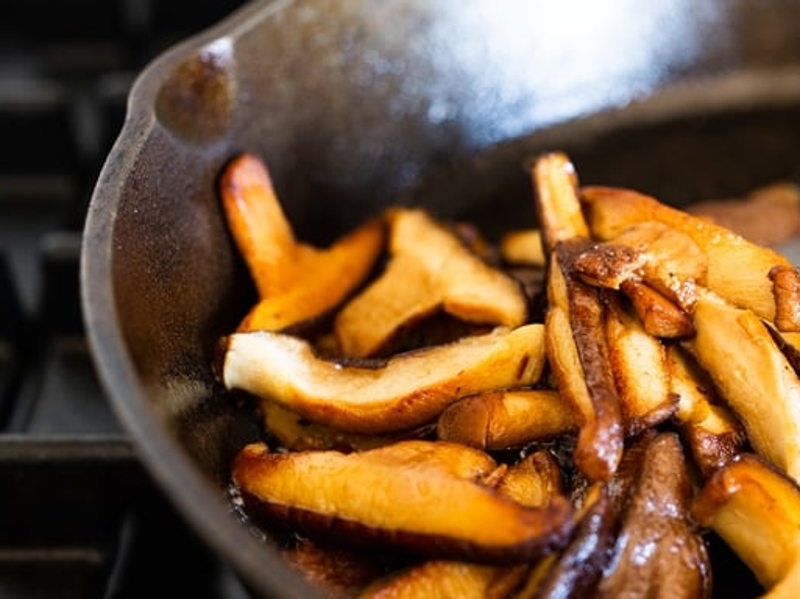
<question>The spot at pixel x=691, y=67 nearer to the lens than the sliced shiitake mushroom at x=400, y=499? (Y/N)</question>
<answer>N</answer>
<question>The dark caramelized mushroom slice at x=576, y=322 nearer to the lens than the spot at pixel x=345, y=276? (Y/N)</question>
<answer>Y</answer>
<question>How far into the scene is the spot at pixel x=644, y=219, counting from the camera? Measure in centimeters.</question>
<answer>approx. 35.4 centimeters</answer>
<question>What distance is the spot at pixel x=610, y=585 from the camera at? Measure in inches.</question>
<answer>approx. 12.0 inches</answer>
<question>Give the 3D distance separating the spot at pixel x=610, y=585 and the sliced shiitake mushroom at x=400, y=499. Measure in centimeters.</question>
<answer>approx. 3.6 centimeters</answer>
